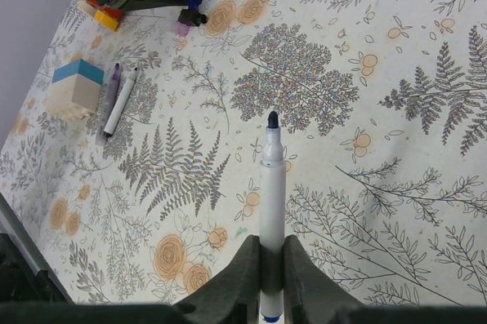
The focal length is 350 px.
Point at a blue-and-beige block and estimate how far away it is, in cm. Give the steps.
Location: (76, 81)
Edge pixels: (68, 120), (81, 59)
Apparent span = sqrt((81 - 68)^2 + (120 - 59)^2) = 62 px
True span ≈ 7.7 cm
Distance from the camera = focal length * true span / apparent span = 350 * 7.7 / 62 = 43.5 cm
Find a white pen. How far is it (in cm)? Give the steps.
Location: (110, 126)
Edge pixels: (105, 136), (137, 68)
Apparent span = sqrt((137 - 105)^2 + (136 - 68)^2) = 75 px
True span ≈ 8.7 cm
Distance from the camera = focal length * true span / apparent span = 350 * 8.7 / 75 = 40.6 cm
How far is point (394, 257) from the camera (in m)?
0.212
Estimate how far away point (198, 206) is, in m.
0.307
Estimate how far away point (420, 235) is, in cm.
20.6
